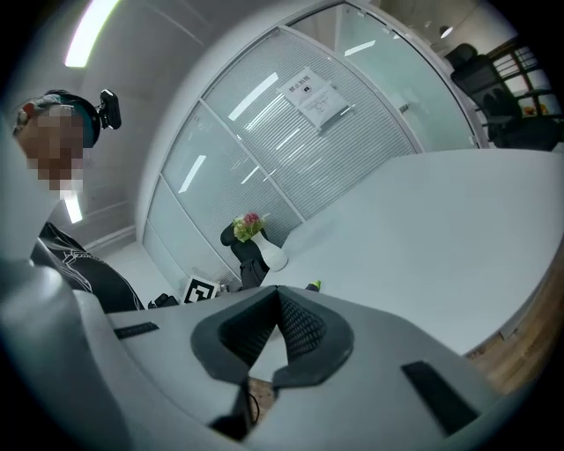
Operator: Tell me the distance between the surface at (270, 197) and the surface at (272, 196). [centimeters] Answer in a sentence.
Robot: The distance separating the surface at (270, 197) and the surface at (272, 196) is roughly 2.6 cm.
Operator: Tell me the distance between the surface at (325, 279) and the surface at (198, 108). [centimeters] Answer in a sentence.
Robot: The distance separating the surface at (325, 279) and the surface at (198, 108) is roughly 182.6 cm.
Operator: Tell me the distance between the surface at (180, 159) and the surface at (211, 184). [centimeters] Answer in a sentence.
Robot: The distance separating the surface at (180, 159) and the surface at (211, 184) is roughly 58.5 cm.
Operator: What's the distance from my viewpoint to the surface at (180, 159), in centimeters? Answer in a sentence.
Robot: The range from the camera to the surface at (180, 159) is 128.2 cm.
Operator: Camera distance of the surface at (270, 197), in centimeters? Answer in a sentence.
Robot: Along the camera's viewing axis, the surface at (270, 197) is 115.2 cm out.
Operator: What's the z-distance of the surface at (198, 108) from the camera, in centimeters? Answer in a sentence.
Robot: Along the camera's viewing axis, the surface at (198, 108) is 102.6 cm out.
